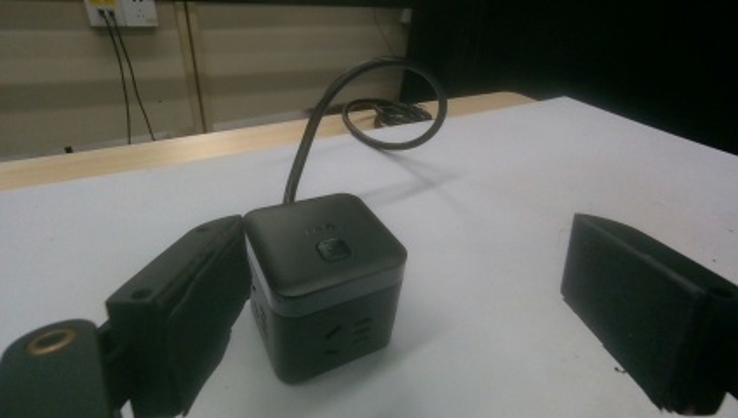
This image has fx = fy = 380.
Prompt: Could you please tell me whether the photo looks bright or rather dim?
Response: The photo looks rather dim, with a very dark area in the background.

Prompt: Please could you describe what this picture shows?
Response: A dark cube-shaped power strip with a looping cable sits on a white tabletop between two black gripper jaws, with a wall and a socket behind.

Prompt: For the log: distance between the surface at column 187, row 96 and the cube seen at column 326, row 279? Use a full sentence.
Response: Measured point to point, the surface at column 187, row 96 and the cube seen at column 326, row 279 are 53.0 in apart.

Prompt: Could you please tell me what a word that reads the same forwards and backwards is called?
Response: Such a word is called a palindrome.

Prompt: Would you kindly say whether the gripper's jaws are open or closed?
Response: The gripper's jaws are open, with a wide gap between them.

